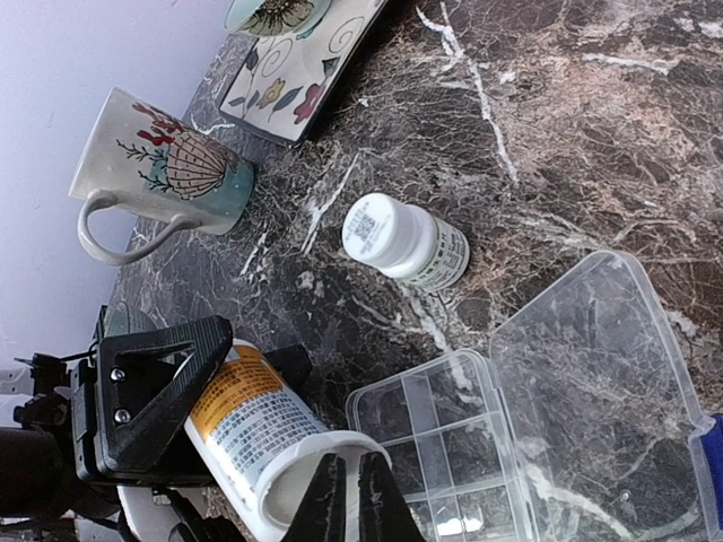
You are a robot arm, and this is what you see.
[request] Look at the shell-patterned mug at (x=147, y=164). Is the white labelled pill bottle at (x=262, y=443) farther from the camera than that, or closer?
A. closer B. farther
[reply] A
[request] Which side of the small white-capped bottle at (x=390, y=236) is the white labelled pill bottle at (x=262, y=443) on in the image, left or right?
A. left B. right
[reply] A
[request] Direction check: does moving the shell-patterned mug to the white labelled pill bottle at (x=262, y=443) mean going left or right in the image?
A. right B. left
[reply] A
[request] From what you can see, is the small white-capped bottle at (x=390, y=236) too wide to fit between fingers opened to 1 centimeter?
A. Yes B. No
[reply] A
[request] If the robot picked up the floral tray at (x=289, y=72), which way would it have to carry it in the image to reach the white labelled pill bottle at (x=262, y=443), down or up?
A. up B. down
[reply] B
